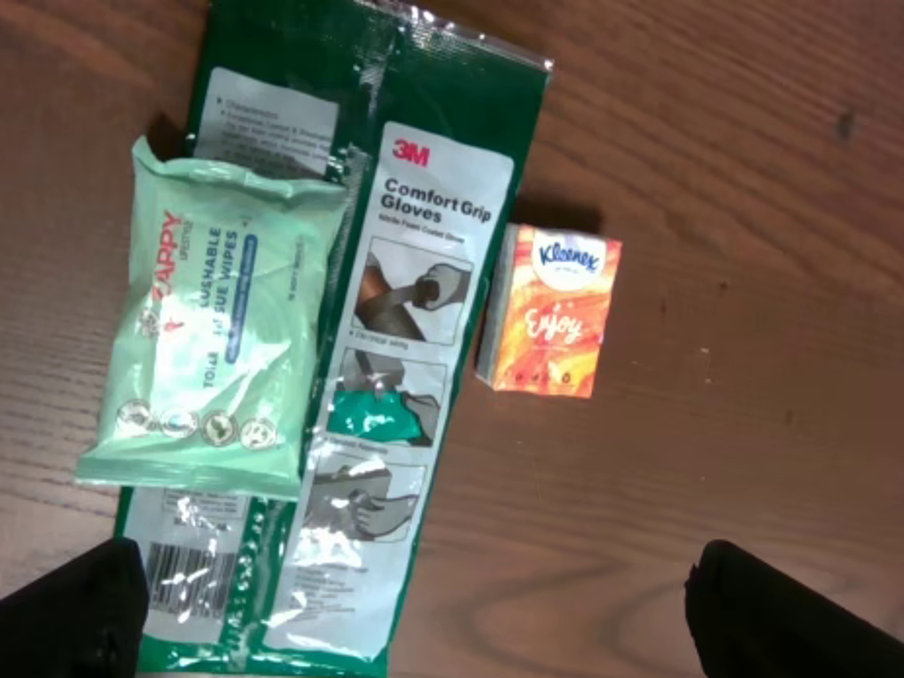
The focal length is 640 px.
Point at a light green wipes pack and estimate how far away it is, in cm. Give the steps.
Location: (233, 233)
Endpoints: (187, 487), (243, 169)
Span in pixels = √((243 - 187)² + (487 - 169)²) = 323 px
Actual span ≈ 12.4 cm
Depth = focal length · actual span / span in pixels = 640 · 12.4 / 323 = 24.6 cm
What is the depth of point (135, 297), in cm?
22.5
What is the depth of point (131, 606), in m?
0.10
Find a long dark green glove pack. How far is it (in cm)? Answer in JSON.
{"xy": [358, 96], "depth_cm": 24.9}
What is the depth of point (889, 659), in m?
0.06
